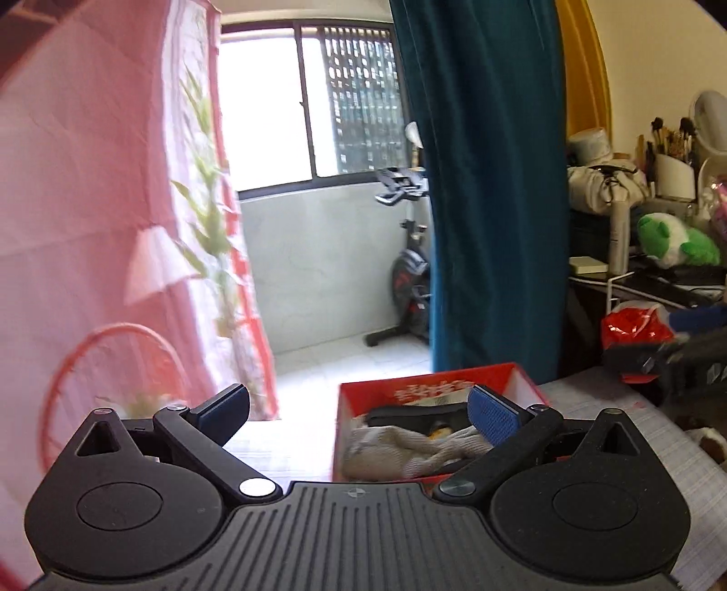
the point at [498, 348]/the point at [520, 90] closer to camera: The point at [520, 90]
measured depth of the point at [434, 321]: 27in
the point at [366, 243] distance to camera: 86in
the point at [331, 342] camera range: 88in
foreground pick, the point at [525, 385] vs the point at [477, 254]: The point at [525, 385]
